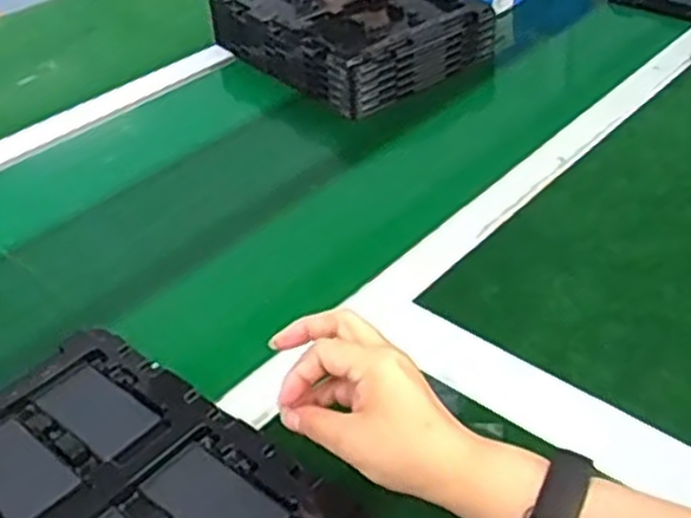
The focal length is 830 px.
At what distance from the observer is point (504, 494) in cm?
43.6

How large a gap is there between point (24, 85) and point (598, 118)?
64.8 cm

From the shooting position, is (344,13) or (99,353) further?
(344,13)

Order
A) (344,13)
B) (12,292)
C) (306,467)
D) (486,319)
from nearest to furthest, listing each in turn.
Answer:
(306,467) → (486,319) → (12,292) → (344,13)

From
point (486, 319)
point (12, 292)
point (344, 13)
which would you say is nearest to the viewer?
point (486, 319)

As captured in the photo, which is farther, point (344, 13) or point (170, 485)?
point (344, 13)

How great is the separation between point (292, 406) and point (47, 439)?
0.175 m

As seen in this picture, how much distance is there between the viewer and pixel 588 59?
117.2cm

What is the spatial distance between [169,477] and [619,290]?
359mm

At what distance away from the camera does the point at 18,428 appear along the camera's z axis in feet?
1.875

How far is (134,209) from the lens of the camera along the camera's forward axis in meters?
0.765

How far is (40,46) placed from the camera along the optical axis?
106.2 cm

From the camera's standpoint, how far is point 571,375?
570 mm

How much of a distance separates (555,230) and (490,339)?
14.4 cm

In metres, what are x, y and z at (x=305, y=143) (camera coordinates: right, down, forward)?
(-0.041, -0.123, 0.884)

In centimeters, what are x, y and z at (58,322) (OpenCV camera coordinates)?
(-22.1, 4.9, 67.3)

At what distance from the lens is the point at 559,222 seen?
0.706m

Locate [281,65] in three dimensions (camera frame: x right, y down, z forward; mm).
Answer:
(-70, -218, 937)

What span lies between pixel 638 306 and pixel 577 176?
6.71 inches

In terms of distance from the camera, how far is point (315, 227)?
0.808 meters

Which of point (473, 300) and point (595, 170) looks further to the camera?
point (595, 170)

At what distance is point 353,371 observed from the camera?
46.5 cm

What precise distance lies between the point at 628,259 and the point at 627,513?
0.955 feet
